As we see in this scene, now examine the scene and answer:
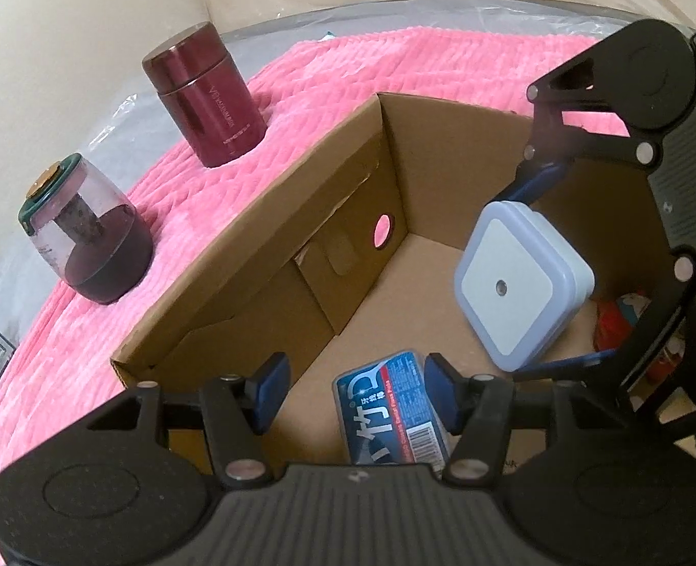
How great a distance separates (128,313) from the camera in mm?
356

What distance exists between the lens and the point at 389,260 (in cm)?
29.3

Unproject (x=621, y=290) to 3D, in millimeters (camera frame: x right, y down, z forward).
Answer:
(171, 7, 195)

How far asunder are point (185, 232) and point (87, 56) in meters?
0.939

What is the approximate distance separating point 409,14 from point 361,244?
0.712 metres

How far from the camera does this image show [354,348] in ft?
0.845

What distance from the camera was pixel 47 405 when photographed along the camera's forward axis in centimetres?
31.5

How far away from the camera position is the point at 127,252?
14.73 inches

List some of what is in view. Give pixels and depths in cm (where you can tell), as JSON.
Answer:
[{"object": "fuzzy pink blanket", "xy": [346, 70], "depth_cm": 53.1}, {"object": "cream wall", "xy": [62, 9]}, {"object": "blue floss case", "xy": [394, 411], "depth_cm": 18.9}]

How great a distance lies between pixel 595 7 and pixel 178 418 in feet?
2.972

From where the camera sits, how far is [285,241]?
0.634 feet

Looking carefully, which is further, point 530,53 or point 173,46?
point 530,53

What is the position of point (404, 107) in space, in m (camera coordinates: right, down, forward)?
(0.033, -0.104, 0.209)

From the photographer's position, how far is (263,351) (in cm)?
21.2

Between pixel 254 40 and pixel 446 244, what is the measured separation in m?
0.990

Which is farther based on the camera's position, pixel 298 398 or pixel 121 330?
pixel 121 330

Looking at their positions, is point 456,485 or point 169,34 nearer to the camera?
point 456,485

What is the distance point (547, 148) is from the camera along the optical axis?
0.135 meters
